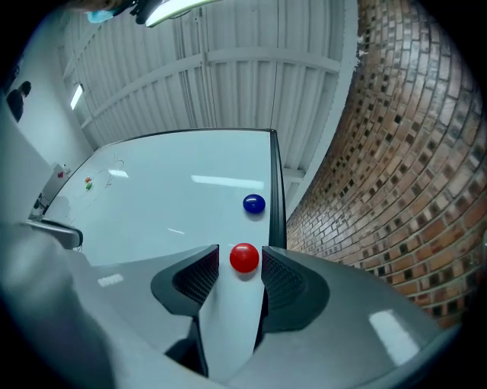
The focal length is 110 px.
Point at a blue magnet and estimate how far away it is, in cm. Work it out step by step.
Position in the image: (254, 203)
Edges: (243, 203), (265, 203)
Size in pixels = 265 - 243 = 22 px
Actual size ≈ 2.8 cm
Distance = focal length · actual size / size in pixels = 110 · 2.8 / 22 = 14.0 cm
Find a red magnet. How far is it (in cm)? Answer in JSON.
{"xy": [243, 257], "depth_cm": 9.8}
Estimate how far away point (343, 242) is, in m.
0.637
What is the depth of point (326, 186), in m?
0.985
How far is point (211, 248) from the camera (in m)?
0.091
